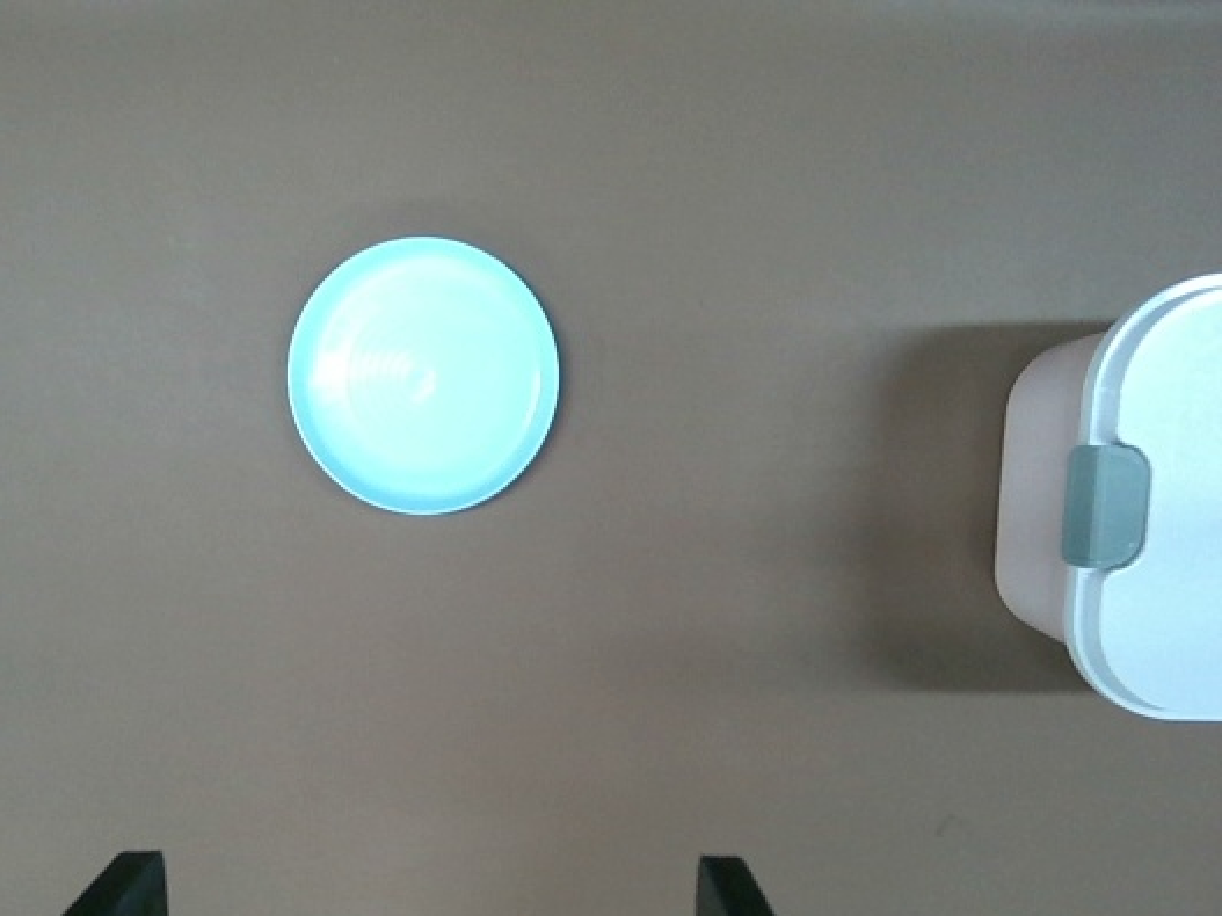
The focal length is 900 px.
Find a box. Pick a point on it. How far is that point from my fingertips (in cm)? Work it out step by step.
Where the fingertips would meet: at (430, 906), depth ≈ 16.4 cm
Box: at (1132, 522), depth ≈ 46.9 cm
Ahead = object depth - fingertip depth = 46.9 - 16.4 = 30.5 cm
Right of the fingertips ≈ 35.0 cm
Down from the fingertips ≈ -8.5 cm
Total distance = √(ahead² + right² + down²) = √(30.5² + 35.0² + (-8.5)²) = 47.2 cm
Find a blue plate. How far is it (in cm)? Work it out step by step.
Pixel: (425, 372)
Opposite edges: (423, 237), (423, 515)
Apparent size = 515 - 237 = 278 px
True size ≈ 18.8 cm
Depth = focal length · true size / apparent size = 900 · 18.8 / 278 = 60.9 cm
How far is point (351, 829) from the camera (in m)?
0.680
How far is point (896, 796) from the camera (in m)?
0.659
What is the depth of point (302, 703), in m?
0.667
